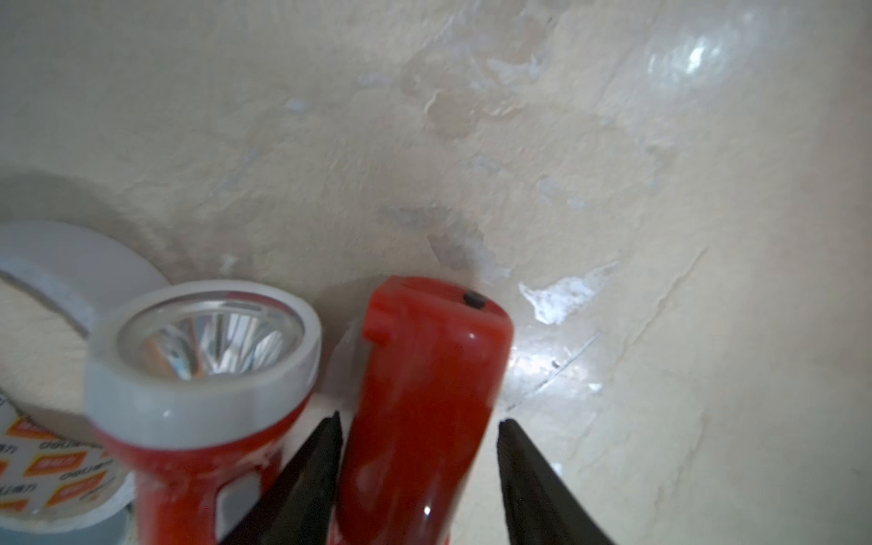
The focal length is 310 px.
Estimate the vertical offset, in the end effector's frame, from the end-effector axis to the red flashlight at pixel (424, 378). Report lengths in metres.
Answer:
A correction of 0.039 meters up.
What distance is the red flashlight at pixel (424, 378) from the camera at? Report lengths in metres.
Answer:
The red flashlight at pixel (424, 378) sits about 0.065 meters away.
